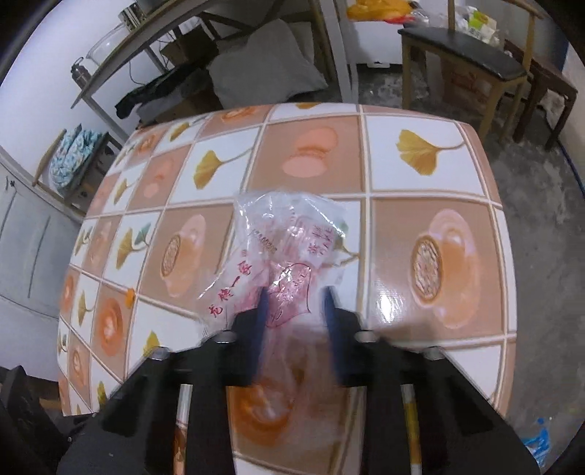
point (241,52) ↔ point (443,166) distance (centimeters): 101
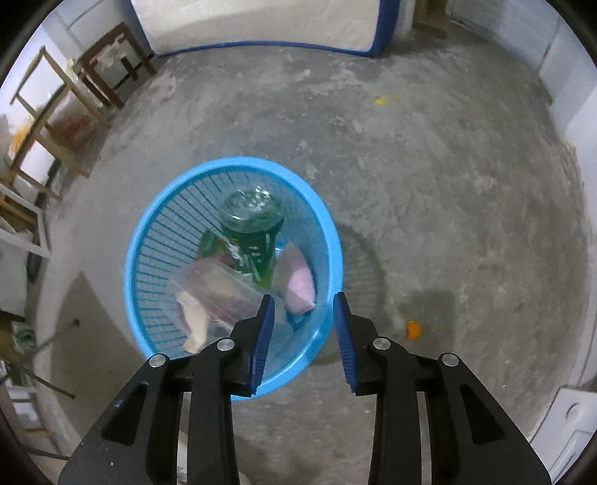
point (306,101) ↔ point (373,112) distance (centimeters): 17
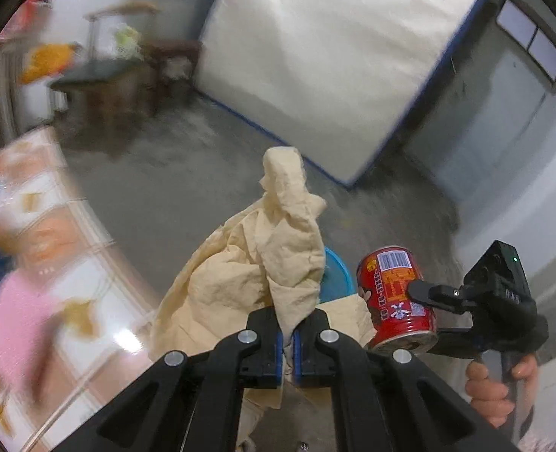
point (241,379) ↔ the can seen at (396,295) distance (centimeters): 16
